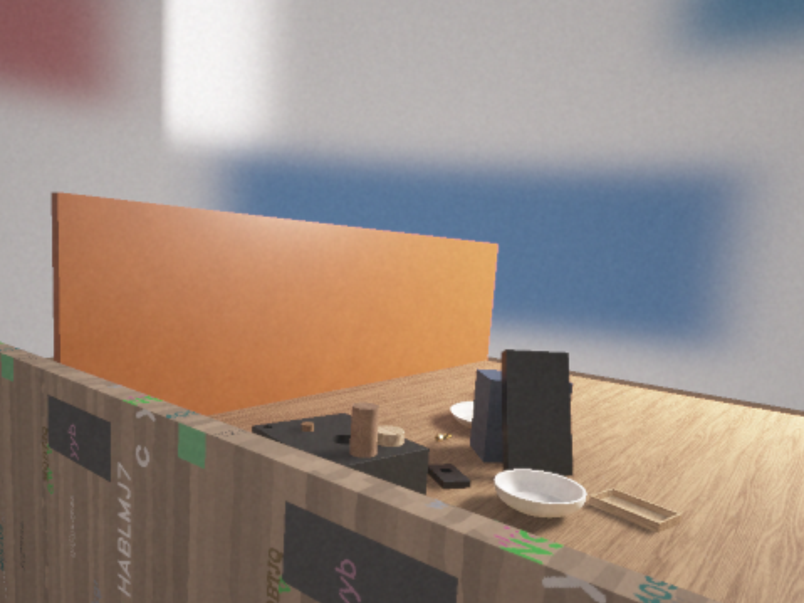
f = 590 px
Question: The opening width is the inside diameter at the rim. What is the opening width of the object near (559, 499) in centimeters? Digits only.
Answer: 9.9

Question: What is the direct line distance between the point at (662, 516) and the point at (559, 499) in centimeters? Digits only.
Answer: 11.7

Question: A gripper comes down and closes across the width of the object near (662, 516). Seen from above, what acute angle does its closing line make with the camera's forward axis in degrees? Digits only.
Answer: 50

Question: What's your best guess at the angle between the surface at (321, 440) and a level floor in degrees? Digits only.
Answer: 0

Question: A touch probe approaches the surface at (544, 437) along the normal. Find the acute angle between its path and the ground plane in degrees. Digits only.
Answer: 20

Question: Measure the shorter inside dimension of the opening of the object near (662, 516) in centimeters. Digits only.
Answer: 4.6

